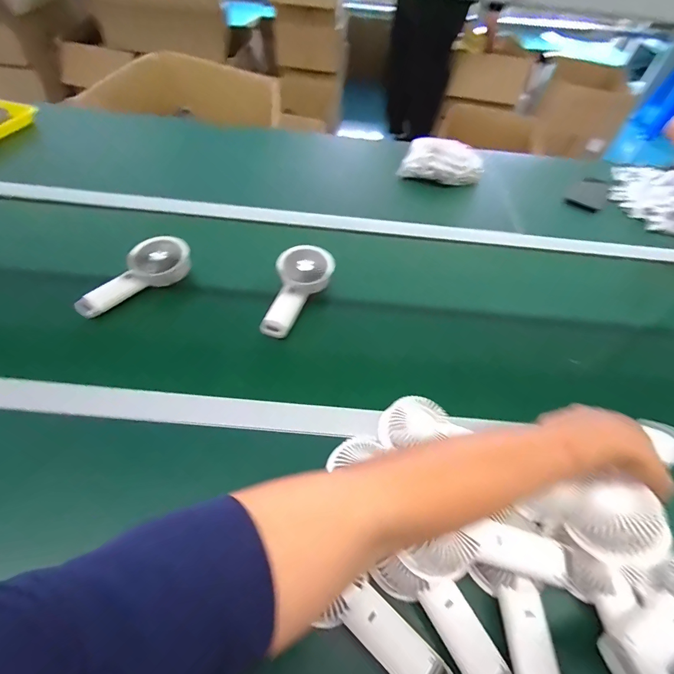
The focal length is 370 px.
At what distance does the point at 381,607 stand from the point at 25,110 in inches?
49.46

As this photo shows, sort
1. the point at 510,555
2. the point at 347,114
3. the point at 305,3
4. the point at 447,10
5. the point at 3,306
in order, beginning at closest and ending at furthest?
the point at 510,555 < the point at 3,306 < the point at 447,10 < the point at 305,3 < the point at 347,114

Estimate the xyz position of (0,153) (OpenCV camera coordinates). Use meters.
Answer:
(-0.805, -0.438, 0.878)

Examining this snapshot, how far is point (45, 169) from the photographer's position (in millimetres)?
1004

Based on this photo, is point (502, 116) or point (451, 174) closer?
point (451, 174)

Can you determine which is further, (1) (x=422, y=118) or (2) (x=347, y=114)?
(2) (x=347, y=114)

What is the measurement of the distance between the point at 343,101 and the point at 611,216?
6.832ft

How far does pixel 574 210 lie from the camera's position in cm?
87.8

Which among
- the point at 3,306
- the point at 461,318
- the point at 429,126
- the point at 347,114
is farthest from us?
the point at 347,114

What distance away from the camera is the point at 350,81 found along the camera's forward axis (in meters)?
2.28

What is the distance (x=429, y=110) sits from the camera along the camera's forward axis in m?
2.12

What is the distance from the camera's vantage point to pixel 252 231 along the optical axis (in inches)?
27.79

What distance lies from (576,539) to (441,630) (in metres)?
0.17

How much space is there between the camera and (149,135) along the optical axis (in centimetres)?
113.4

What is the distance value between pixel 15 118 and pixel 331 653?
125.1 centimetres

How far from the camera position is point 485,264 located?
2.239ft

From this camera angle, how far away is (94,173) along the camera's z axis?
3.714ft

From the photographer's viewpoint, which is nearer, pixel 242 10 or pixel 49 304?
pixel 49 304

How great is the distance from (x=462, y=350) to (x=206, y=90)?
46.65 inches

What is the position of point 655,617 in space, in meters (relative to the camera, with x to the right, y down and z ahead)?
(0.304, 0.268, 0.351)

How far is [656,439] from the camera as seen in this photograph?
1.422 feet

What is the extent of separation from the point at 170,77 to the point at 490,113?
1.44m

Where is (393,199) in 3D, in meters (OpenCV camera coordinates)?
(0.144, -0.351, 0.936)
